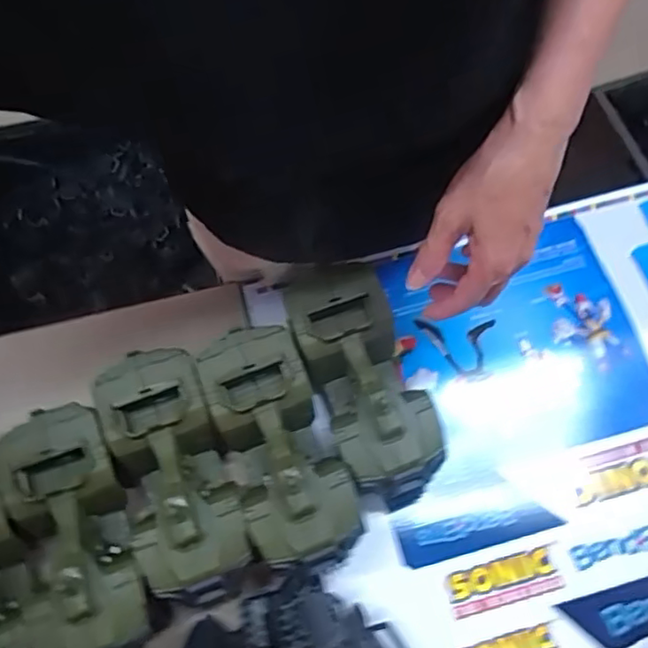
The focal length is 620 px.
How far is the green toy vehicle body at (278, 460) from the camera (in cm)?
47.9
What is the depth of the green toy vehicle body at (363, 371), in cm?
50.0
